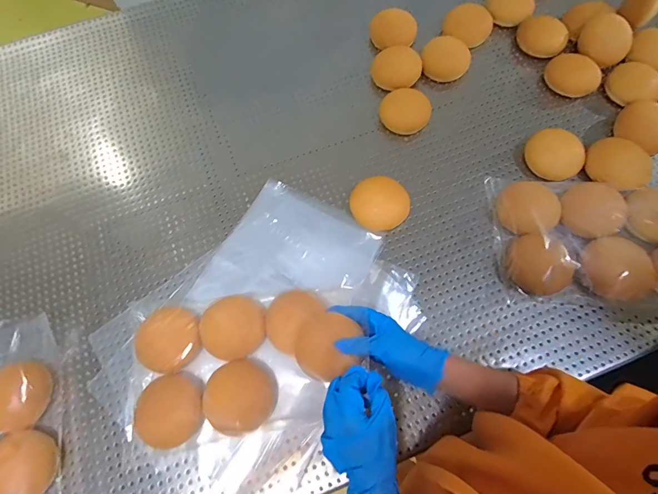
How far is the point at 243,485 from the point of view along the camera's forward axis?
0.501 metres

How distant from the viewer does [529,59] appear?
74.8 cm

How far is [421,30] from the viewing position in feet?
3.182

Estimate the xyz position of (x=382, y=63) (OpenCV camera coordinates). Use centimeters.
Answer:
(11.2, -38.1, 75.9)

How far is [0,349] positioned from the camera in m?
0.532

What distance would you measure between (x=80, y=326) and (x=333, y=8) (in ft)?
3.040

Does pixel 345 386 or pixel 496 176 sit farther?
pixel 496 176

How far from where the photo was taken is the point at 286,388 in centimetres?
54.7

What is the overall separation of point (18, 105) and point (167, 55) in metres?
0.325

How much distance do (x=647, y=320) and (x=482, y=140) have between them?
1.276 ft

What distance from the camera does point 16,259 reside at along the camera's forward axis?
2.113 feet

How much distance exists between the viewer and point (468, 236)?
62.3 cm

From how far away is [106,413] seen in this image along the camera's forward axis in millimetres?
544

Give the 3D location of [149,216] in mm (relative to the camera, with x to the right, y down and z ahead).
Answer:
(-323, -55, 654)

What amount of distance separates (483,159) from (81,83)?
841mm

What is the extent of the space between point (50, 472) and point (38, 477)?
0.014 m

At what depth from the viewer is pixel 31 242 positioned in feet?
2.148

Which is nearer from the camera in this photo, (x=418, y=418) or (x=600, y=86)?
(x=418, y=418)

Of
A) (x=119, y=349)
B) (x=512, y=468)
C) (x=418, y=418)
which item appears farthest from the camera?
(x=119, y=349)

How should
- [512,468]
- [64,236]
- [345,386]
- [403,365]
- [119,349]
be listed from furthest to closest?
[64,236], [119,349], [403,365], [345,386], [512,468]

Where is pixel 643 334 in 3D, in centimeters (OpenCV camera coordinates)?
(46.8, 12.9, 54.1)

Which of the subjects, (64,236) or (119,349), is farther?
(64,236)

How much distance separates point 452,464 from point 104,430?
489mm
